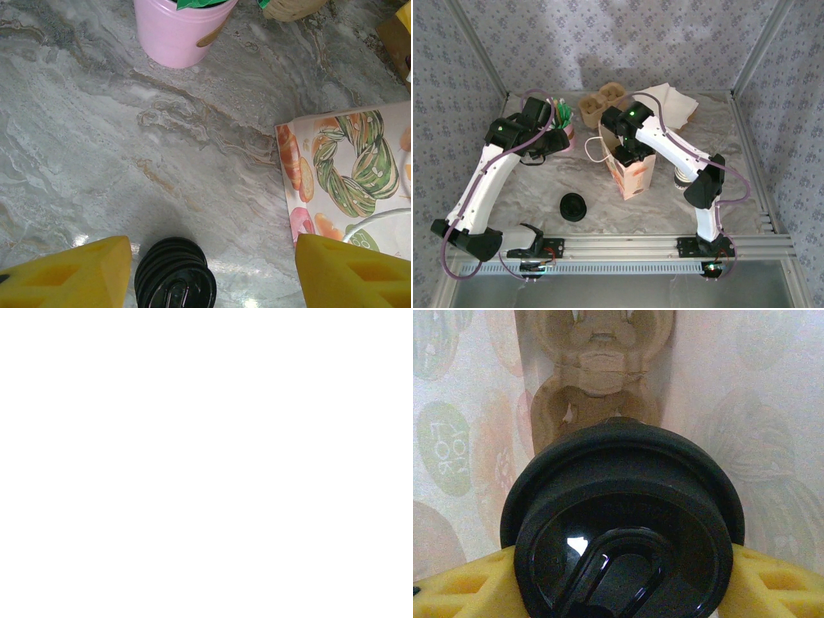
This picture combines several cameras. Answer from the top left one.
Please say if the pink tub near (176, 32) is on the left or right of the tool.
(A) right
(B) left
B

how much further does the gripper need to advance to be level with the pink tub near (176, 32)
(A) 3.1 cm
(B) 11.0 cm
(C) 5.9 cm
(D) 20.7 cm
D

